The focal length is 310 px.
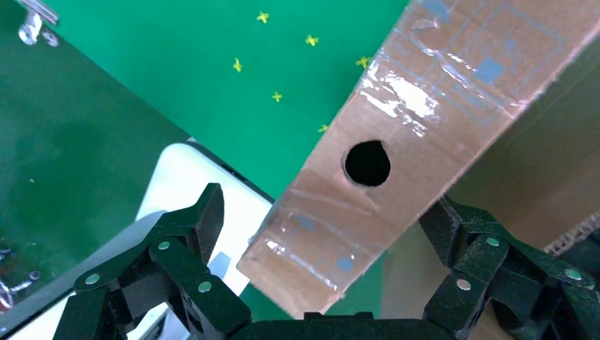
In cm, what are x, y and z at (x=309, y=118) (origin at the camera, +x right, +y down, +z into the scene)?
(0.9, -6.6, 37.5)

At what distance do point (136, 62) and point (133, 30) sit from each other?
0.132 feet

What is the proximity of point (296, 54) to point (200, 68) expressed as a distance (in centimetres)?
13.0

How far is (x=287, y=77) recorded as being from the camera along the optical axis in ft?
1.19

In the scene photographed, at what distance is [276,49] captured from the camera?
35.2 centimetres

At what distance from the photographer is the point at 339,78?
13.61 inches

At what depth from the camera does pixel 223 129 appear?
418 mm

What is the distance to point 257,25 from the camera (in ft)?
1.14

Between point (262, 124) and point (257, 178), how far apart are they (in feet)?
0.26

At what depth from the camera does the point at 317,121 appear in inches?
14.69

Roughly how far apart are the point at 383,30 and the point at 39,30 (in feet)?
1.57

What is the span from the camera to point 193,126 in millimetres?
432

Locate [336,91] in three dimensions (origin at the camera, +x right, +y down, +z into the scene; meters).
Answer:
(0.039, -0.094, 0.352)

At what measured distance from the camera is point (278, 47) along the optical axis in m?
0.35

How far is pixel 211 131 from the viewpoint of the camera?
0.43 metres

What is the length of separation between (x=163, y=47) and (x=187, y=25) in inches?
1.92

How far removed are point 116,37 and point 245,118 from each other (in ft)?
0.69

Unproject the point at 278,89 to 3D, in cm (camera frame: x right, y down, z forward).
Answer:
(-2.8, -10.1, 37.1)
